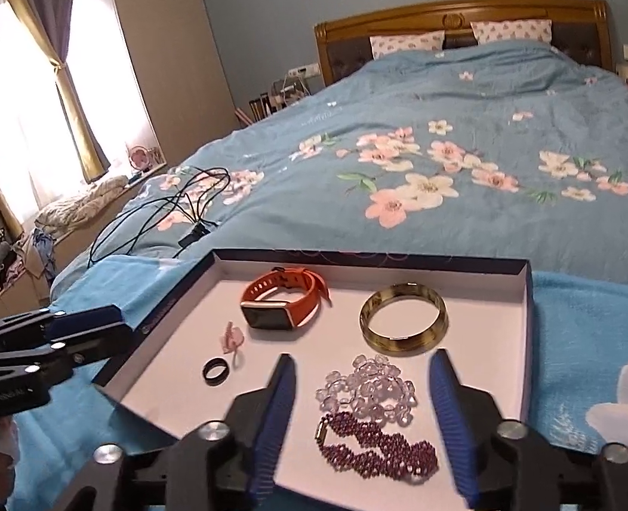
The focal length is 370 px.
In camera coordinates, the spot at (120,147) has a depth of 237.6 centimetres.
For the shallow white tray near (490,349) versus the orange watch near (283,305), closer to the camera is the shallow white tray.
A string stretched from the floral duvet near (478,170) to the orange watch near (283,305) would measure 47.7 centimetres.
From the camera, the spot at (548,61) is more distant than the floral duvet near (478,170) by 66.0 centimetres.
A straight line from the shallow white tray near (490,349) to the spot at (120,147) would be 280.7 centimetres long.
Looking through the camera, the spot at (459,326) is about 23.5 centimetres away.
Relative to the camera, the spot at (381,389) sits at a depth of 21.1 centimetres.
The range from the camera to the spot at (236,51) is 254.6 centimetres.
